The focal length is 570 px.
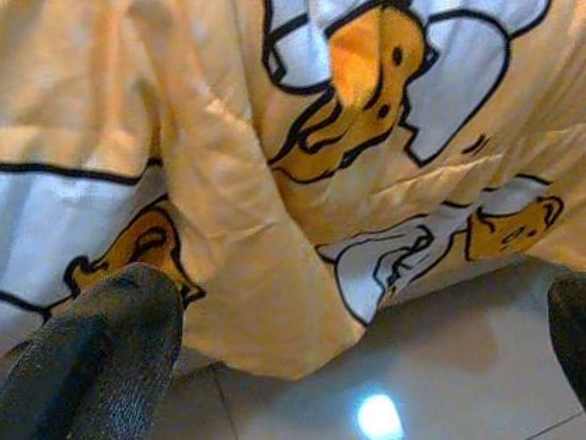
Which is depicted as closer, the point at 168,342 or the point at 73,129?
the point at 168,342

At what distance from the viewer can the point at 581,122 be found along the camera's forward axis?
0.520 meters

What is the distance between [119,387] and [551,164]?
569 millimetres

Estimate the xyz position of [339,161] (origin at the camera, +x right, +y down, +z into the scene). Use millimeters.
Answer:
(31, -38, 378)

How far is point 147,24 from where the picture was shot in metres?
0.288

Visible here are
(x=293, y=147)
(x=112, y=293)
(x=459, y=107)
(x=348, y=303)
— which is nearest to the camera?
(x=112, y=293)

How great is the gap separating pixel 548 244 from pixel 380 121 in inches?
16.25

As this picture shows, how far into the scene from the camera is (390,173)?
448mm

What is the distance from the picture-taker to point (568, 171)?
1.922 ft

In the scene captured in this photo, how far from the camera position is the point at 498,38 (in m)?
0.400

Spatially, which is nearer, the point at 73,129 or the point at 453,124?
the point at 73,129

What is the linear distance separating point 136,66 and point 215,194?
83 millimetres

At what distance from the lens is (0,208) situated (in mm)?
299

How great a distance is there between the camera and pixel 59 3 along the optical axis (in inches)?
11.19

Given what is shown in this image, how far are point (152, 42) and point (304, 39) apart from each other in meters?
0.078

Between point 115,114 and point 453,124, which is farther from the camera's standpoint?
point 453,124

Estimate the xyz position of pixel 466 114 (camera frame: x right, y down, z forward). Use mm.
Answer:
(133, -81, 430)

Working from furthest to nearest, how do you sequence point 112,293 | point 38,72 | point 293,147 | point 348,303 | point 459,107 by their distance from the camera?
point 348,303 → point 459,107 → point 293,147 → point 38,72 → point 112,293

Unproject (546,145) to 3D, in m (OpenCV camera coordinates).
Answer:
(0.238, -0.070, 0.524)

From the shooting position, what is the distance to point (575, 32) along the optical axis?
421 millimetres

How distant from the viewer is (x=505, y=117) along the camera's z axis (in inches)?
17.59

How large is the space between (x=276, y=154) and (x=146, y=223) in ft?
0.302

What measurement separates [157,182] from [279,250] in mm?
90
